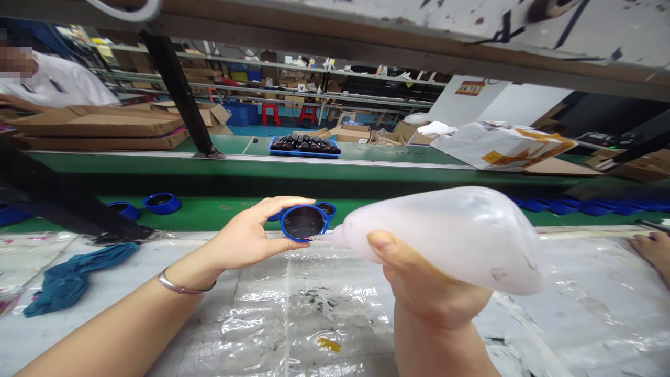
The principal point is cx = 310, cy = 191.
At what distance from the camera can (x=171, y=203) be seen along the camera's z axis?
39.1 cm

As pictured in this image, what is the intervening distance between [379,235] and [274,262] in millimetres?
277

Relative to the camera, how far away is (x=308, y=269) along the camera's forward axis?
1.009 ft

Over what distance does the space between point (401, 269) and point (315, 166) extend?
0.599 meters

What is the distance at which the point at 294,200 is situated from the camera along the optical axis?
0.200 m

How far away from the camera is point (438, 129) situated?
1.026 metres

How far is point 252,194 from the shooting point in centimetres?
81.5

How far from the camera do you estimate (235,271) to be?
293mm

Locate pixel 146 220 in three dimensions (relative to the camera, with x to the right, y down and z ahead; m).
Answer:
(-0.386, 0.091, 0.388)

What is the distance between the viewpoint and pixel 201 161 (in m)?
0.640

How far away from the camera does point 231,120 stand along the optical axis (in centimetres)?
307.1

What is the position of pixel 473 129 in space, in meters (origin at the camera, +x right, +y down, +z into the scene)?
(0.803, -0.401, 0.812)

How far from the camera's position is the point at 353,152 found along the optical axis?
32.44 inches

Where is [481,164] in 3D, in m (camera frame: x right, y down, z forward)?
(0.834, -0.173, 0.806)
